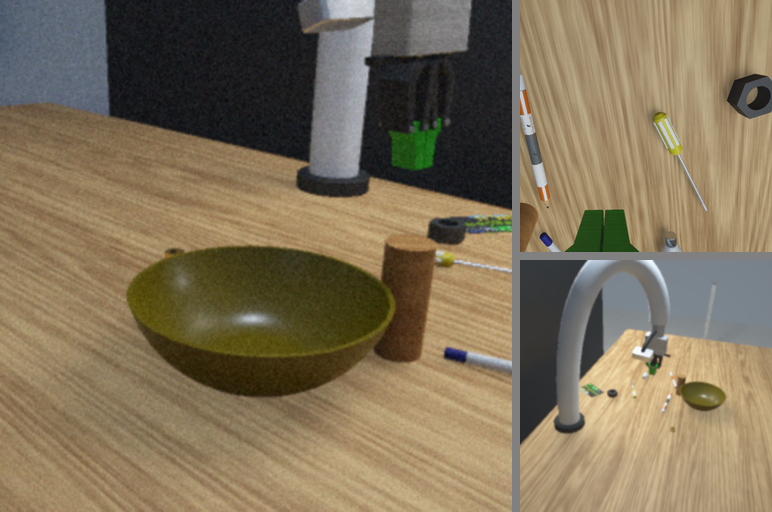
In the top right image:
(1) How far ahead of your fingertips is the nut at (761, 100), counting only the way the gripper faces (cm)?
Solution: Roughly 9.6 cm.
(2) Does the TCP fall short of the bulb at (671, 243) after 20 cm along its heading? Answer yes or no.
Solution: No.
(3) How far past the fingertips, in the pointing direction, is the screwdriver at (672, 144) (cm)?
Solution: Roughly 8.8 cm.
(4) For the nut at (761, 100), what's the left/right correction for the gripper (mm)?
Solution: 133 mm right.
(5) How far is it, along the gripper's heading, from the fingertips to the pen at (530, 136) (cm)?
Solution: Roughly 8.6 cm.
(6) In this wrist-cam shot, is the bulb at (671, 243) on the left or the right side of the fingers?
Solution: Right.
